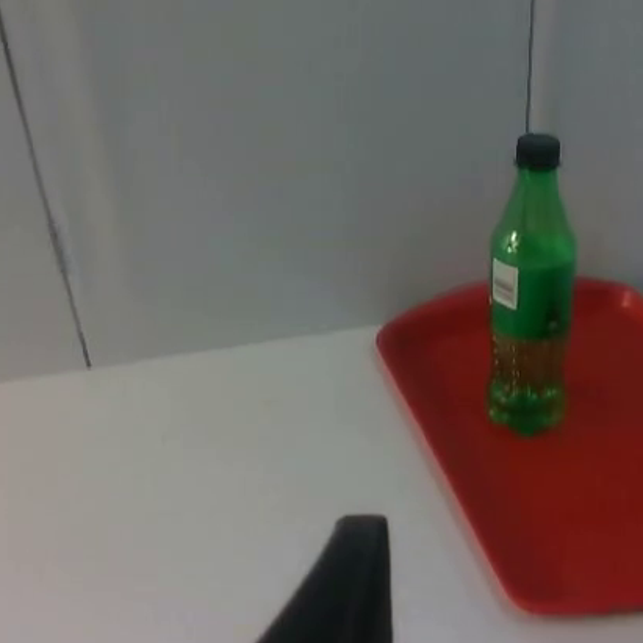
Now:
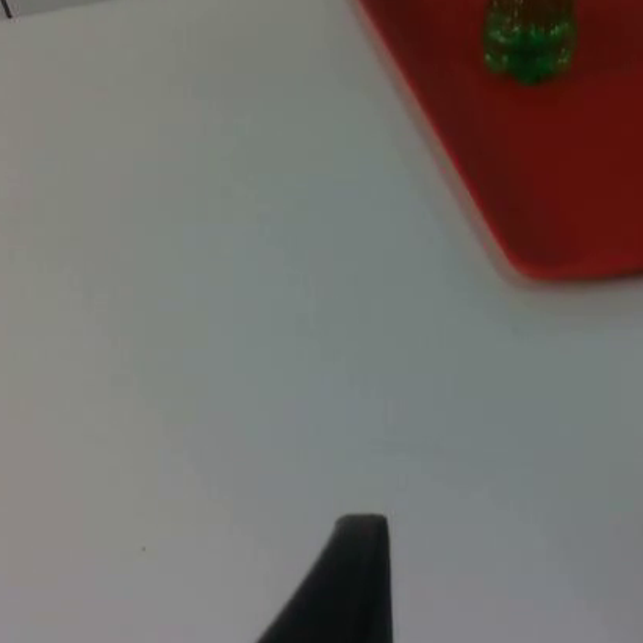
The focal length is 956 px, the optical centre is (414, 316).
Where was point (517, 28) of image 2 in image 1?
[515, 392]
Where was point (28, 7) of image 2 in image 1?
[105, 358]
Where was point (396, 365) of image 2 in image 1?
out of view
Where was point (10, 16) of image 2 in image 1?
[89, 366]
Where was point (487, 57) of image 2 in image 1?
[491, 412]
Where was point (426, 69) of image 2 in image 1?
[439, 421]
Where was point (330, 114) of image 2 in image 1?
[357, 458]
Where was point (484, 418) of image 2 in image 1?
out of view
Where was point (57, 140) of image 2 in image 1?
[124, 476]
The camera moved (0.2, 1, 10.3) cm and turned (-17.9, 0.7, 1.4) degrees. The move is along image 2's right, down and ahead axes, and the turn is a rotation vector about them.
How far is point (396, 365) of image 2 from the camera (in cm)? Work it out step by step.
Match in image 1: out of view, so can't triangulate
Depth by eye ≈ 48.7 cm
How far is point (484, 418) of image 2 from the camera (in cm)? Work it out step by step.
Match in image 1: out of view, so can't triangulate
Depth by eye ≈ 46.6 cm
